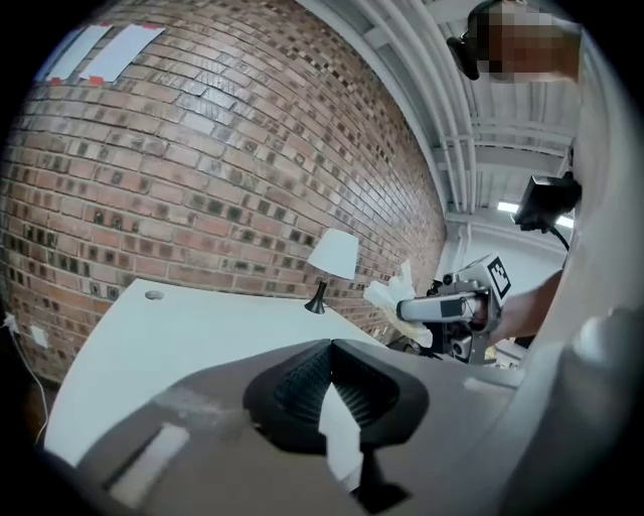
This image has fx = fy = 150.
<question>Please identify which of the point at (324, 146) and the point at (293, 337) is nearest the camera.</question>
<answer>The point at (293, 337), I think.</answer>
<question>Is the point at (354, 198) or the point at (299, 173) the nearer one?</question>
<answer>The closer one is the point at (299, 173).</answer>
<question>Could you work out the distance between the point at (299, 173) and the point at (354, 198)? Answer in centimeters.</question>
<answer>approx 35.4 cm</answer>
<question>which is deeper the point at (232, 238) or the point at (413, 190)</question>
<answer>The farther one is the point at (413, 190).</answer>
